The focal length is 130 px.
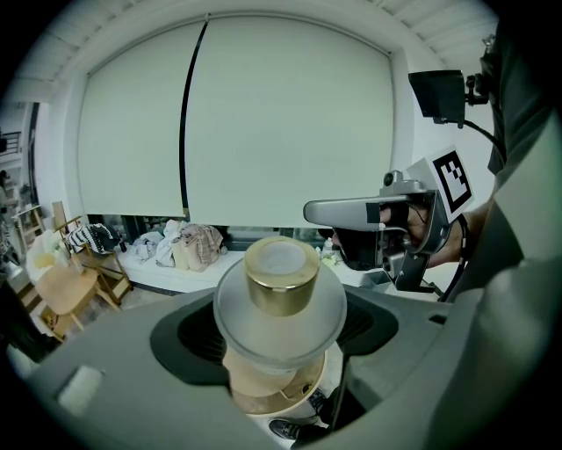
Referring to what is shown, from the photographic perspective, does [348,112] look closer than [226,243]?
Yes

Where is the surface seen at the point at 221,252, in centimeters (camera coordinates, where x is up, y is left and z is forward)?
(-27.5, 53.1, 111.8)

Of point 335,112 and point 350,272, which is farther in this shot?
point 350,272

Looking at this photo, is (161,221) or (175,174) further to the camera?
(161,221)

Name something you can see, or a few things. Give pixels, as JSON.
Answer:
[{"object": "gold cap", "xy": [282, 274]}, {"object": "jar", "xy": [279, 315]}]

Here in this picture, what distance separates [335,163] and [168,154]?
128.8cm

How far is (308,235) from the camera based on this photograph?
160.1cm

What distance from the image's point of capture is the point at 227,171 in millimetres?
878

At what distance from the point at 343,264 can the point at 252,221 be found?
0.898m

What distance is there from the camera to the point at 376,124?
838mm

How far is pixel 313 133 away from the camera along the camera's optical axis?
0.842 meters

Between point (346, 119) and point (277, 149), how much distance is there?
0.618 meters

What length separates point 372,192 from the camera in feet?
3.475

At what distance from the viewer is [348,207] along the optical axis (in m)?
0.113

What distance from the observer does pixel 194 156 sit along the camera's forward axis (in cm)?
80.5

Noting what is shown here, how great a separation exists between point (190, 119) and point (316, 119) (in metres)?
0.915

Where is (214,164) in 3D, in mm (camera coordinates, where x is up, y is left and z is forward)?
(413, 473, 848)

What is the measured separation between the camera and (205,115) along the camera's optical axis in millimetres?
708
